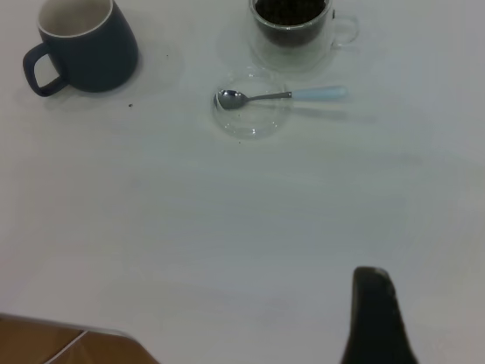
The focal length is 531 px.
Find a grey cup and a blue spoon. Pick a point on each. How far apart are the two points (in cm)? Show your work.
Grey cup: pixel (87, 54), depth ≈ 54.8 cm
Blue spoon: pixel (281, 96), depth ≈ 58.6 cm
Offset in the image plane ≈ 20.2 cm
Depth offset = 58.6 - 54.8 = 3.8 cm
Straight-line distance = √(offset in the image plane² + depth offset²) = √(20.2² + 3.8²) = 20.6 cm
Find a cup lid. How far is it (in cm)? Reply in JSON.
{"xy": [249, 122], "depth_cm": 57.1}
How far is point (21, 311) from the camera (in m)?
0.477
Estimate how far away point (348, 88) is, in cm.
58.9
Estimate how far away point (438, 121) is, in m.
0.559
